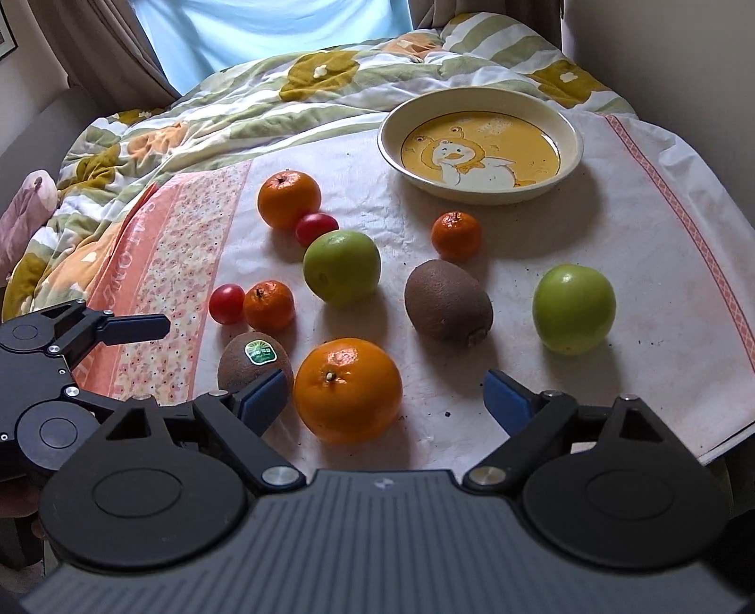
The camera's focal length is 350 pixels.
<question>Which lies at the greater depth: the kiwi at (449, 308) or the flowered quilt at (245, 111)?</question>
<answer>the flowered quilt</answer>
<question>How much jaw opening does the kiwi at (449, 308) require (millimeters)?</question>
<answer>58 mm</answer>
